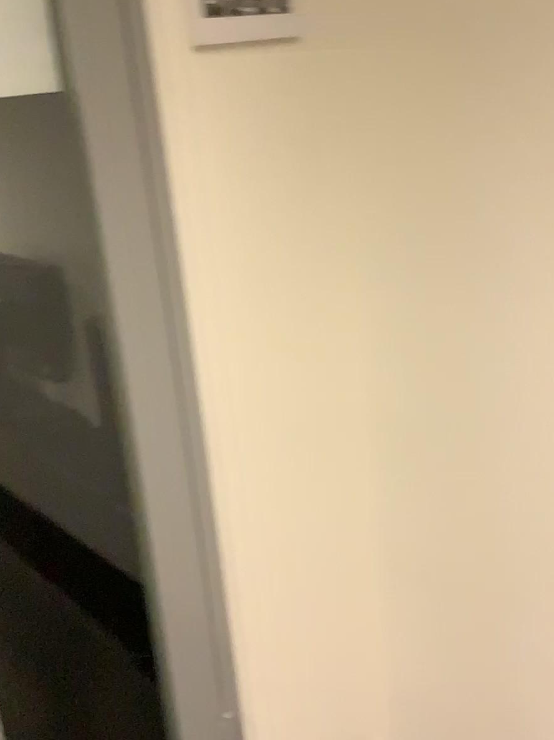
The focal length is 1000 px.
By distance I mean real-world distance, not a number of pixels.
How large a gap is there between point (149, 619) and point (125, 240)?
2.32 ft

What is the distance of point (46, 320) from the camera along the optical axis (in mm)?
2842

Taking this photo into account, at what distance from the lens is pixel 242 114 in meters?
1.70

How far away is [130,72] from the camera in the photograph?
1.56m

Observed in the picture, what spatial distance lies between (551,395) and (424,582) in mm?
552

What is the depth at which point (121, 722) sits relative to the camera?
7.88 feet

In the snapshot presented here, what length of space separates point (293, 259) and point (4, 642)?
1577 mm

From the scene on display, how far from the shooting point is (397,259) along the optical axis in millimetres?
1713

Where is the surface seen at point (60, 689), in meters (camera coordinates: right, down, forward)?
(-0.54, 0.80, 2.56)

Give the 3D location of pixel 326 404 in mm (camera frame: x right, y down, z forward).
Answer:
(93, 64, 1864)

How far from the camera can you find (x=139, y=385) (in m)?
1.73

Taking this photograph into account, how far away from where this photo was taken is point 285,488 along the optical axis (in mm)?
1923

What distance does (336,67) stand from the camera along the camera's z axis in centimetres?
167

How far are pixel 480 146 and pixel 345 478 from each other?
0.72 m

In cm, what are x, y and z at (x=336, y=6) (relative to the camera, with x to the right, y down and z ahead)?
(10, -60, 163)

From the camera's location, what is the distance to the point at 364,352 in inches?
71.8
